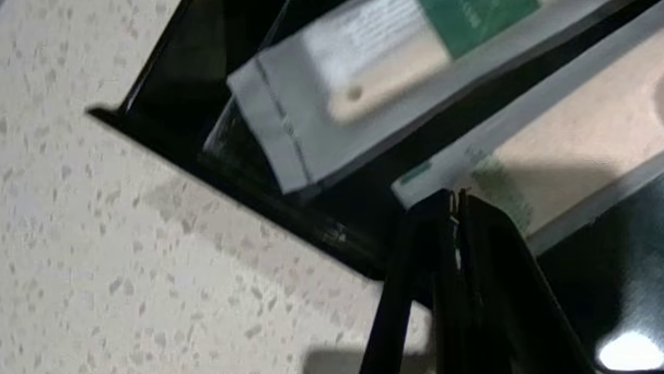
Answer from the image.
Any idea how far the flat beige packet at (643, 110) is from the point at (216, 304)?
About 0.139 m.
Length of the straight line joining the point at (368, 92) and the point at (552, 38)?
About 0.052 m.
For this image, determine the depth of the flat beige packet at (643, 110).
About 0.178 m.
